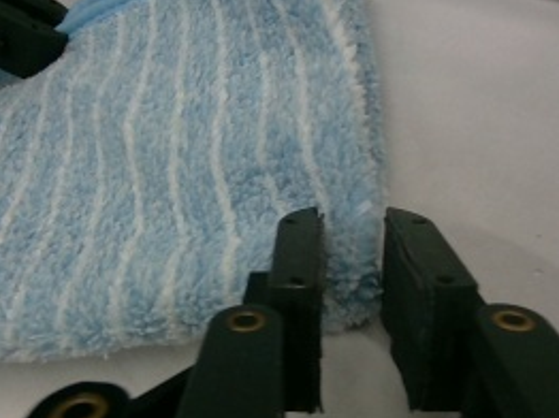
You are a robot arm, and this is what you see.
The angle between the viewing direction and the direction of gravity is 37 deg.
